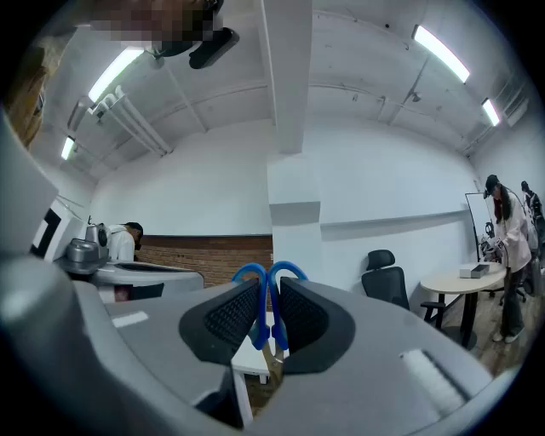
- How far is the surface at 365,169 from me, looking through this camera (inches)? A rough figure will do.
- That's 48 inches.
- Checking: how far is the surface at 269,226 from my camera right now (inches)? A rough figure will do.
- 46 inches, roughly.
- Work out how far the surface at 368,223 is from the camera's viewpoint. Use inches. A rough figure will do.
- Somewhere near 47 inches.
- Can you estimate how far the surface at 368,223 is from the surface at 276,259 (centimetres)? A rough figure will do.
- Around 104 centimetres.
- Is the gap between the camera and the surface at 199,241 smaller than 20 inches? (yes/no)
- no
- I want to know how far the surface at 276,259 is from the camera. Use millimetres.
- Estimated at 1023 millimetres.
